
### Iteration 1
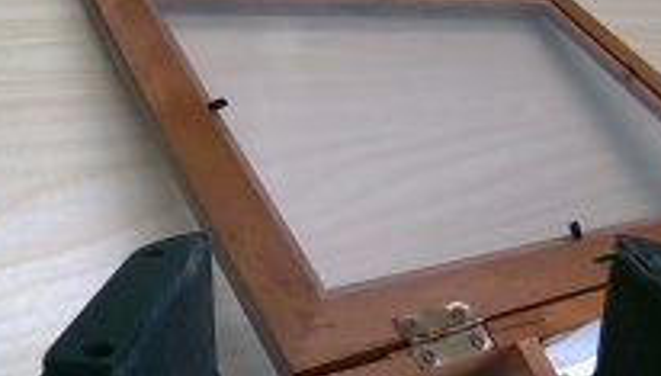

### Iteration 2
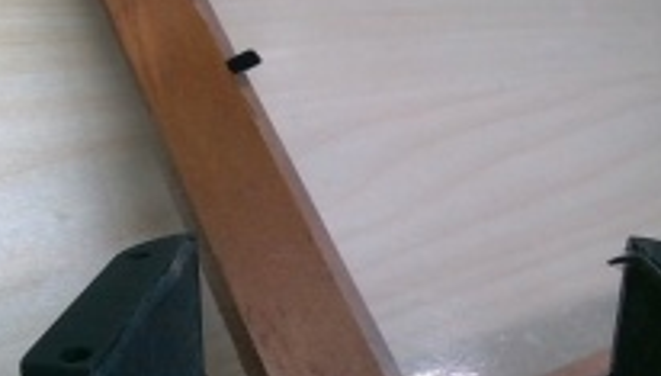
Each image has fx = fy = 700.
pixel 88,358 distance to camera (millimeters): 68
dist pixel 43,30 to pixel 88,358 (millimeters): 113
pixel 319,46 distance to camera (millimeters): 190
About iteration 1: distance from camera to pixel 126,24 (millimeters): 244
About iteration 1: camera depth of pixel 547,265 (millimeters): 209
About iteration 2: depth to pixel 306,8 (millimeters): 195
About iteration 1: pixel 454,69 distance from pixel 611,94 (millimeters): 105
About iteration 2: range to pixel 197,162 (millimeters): 119
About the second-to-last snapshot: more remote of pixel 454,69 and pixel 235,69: pixel 454,69
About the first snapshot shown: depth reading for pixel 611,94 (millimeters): 384
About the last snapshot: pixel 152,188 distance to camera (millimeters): 151
